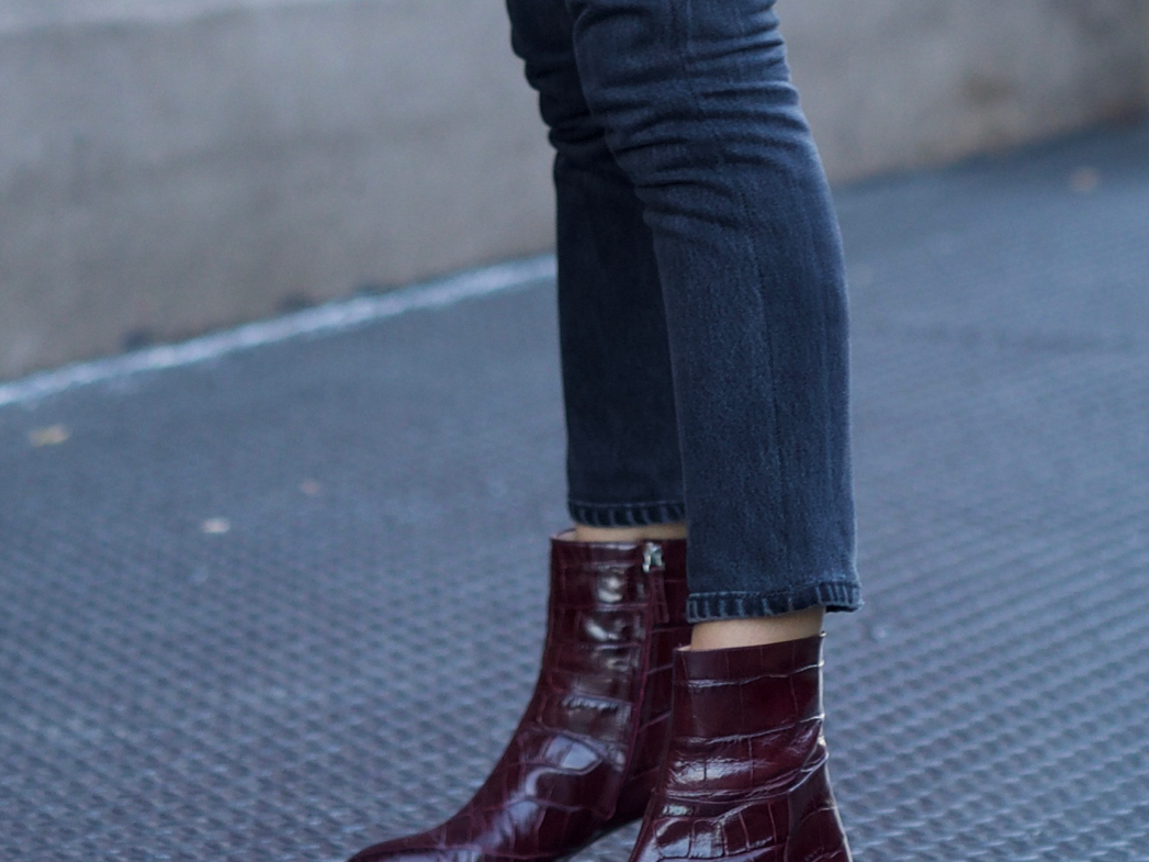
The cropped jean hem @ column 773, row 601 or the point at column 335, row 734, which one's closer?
The cropped jean hem @ column 773, row 601 is the nearer one.
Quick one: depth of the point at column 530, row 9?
The depth is 203.2 centimetres.
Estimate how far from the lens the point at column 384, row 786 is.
232.4 centimetres from the camera.
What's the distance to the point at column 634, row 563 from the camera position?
The camera is 203.5 centimetres from the point at column 634, row 563.
